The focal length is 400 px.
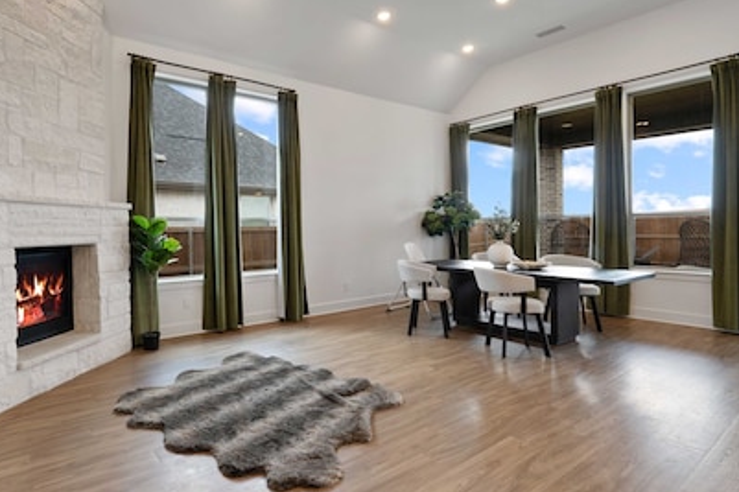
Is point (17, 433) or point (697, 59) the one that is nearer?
point (17, 433)

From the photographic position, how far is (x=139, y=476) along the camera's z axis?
176 cm

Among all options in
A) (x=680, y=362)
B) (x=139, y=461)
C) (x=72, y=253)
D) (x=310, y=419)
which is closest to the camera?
(x=139, y=461)

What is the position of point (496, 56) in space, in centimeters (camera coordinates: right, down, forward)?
(175, -289, 656)

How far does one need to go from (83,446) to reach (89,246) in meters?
1.88

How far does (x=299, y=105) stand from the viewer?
536 centimetres

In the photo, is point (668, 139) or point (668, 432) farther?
point (668, 139)

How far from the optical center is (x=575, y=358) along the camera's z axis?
13.6 ft

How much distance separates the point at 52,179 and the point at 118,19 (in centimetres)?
191

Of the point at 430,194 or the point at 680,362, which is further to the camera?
the point at 430,194

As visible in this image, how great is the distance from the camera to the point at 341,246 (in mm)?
5982

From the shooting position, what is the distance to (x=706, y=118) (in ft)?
18.7

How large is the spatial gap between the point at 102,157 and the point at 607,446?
420 cm

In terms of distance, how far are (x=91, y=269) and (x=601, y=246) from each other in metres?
5.98

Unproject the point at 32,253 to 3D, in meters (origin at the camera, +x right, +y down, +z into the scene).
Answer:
(-2.75, 0.06, 2.69)

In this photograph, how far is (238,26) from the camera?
4.21 meters

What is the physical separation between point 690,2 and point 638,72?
0.77 metres

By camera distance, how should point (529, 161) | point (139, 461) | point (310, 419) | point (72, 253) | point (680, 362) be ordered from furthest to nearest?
point (529, 161)
point (680, 362)
point (72, 253)
point (310, 419)
point (139, 461)

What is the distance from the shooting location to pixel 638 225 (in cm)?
605

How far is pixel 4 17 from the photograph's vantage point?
2253mm

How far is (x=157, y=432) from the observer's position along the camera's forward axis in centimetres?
218

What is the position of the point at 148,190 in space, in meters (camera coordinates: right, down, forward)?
(-2.35, -0.58, 3.74)

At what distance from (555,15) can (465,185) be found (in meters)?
2.73
